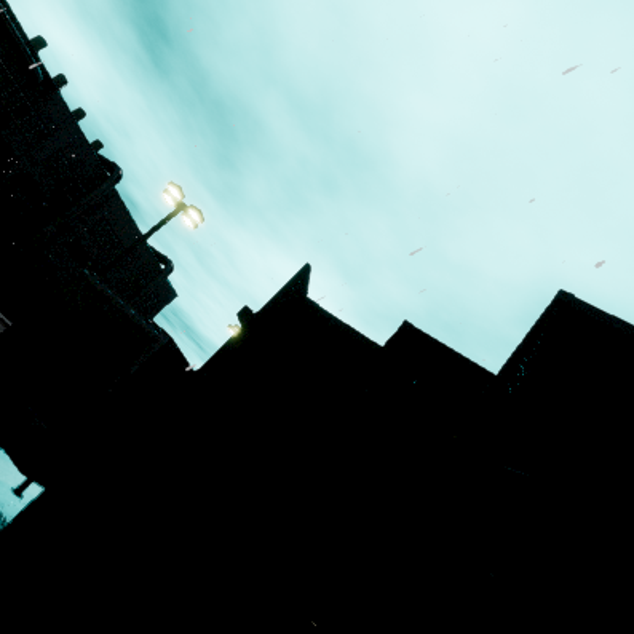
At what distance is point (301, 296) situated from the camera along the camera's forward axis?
617 centimetres

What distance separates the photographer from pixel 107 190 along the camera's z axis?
1745 inches

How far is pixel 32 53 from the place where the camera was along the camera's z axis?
35.6 m

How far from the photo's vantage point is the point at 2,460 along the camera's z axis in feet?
38.4

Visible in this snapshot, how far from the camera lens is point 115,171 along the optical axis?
44607 mm

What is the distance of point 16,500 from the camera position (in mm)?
10382
